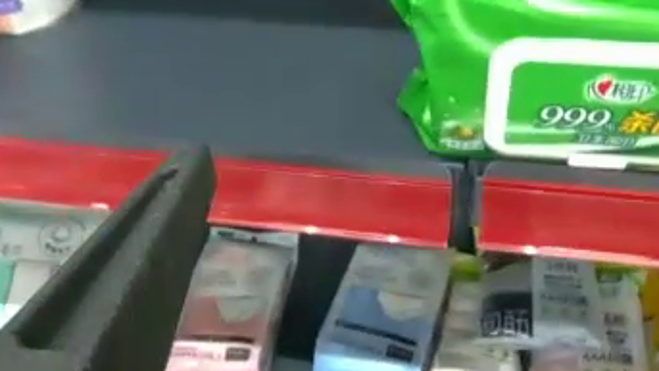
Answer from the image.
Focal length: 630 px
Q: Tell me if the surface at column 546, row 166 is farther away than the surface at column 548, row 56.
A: yes
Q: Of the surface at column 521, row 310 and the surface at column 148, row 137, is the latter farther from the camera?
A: no
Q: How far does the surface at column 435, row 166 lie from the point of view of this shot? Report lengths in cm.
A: 34.7 centimetres
